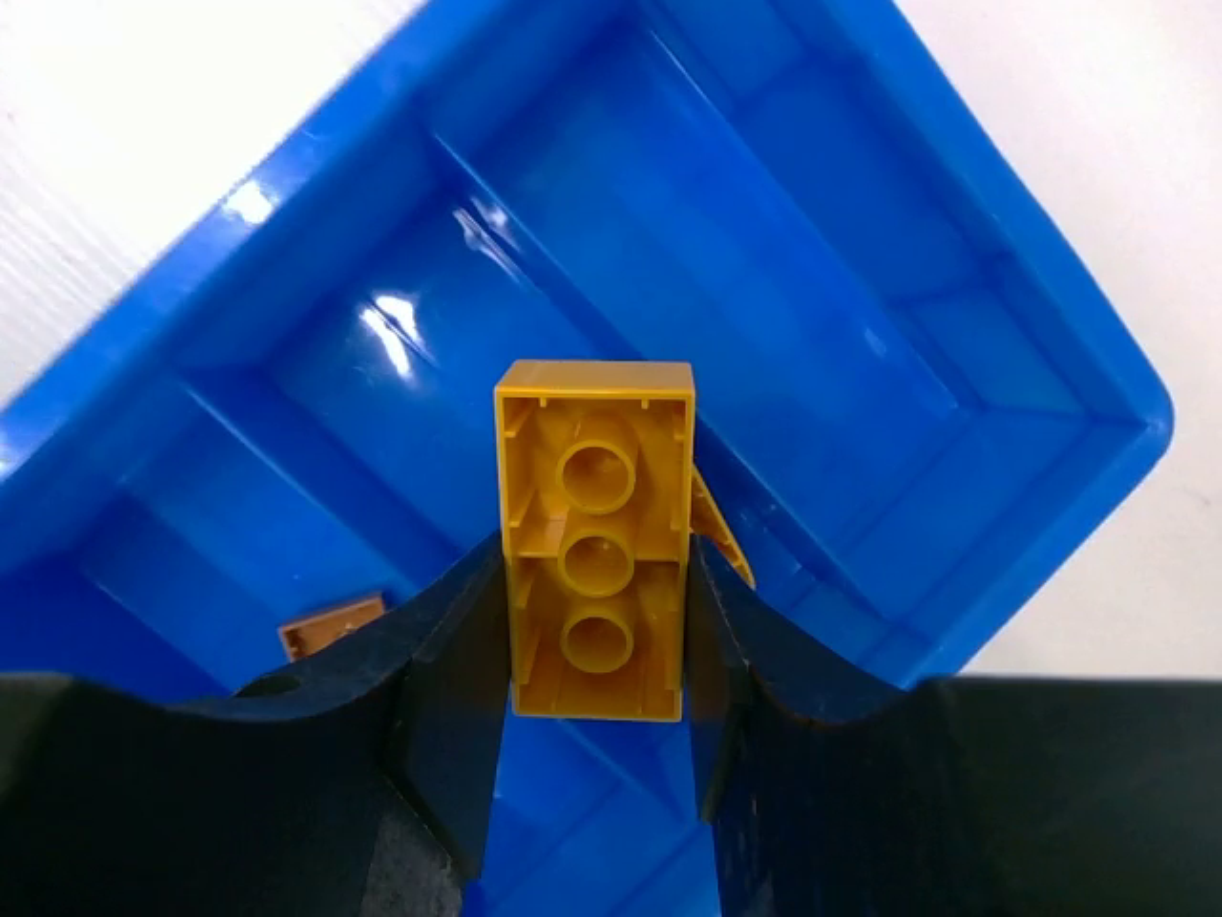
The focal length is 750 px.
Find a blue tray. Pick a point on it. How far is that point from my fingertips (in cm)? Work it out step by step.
Where the fingertips would meet: pixel (598, 549), depth ≈ 14.9 cm
Blue tray: pixel (749, 190), depth ≈ 24.5 cm
Forward = object depth − fingertip depth = 24.5 − 14.9 = 9.6 cm
Right of the fingertips ≈ 4.6 cm
Down from the fingertips ≈ -10.5 cm
Distance = √(forward² + right² + down²) = √(9.6² + 4.6² + (-10.5)²) = 15.0 cm
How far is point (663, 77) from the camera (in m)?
0.23
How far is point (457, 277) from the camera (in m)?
0.23
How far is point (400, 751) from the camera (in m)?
0.07
